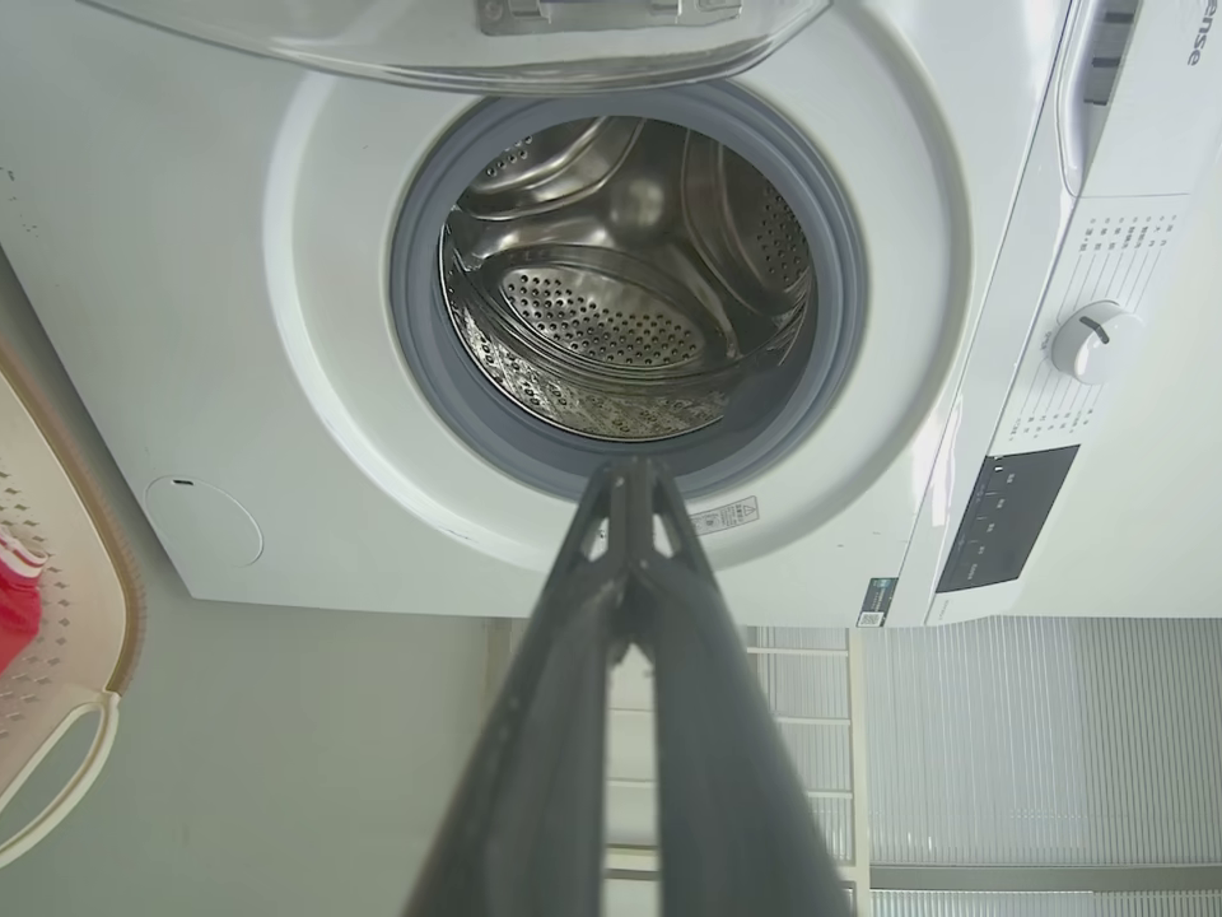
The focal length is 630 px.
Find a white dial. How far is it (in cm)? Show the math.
Position in the image: (1100, 335)
Endpoints: (1074, 377), (1119, 307)
Size in the image = √((1119 - 1074)² + (377 - 307)²) = 83 px
True size ≈ 5.5 cm
Depth = focal length · true size / size in the image = 630 · 5.5 / 83 = 41.7 cm
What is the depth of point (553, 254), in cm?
82.7
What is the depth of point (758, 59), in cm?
36.4
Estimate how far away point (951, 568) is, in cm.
56.9
